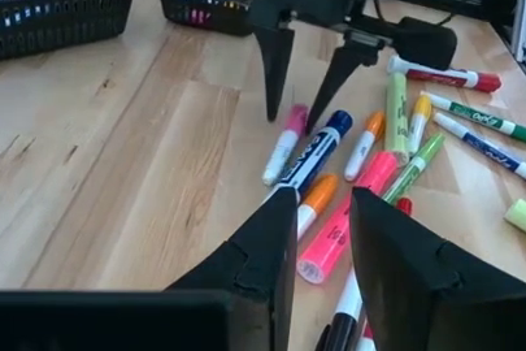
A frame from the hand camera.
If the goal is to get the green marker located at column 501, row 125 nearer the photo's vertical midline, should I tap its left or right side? Right
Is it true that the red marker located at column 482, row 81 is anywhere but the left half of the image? Yes
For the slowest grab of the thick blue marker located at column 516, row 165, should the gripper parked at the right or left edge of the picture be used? Left
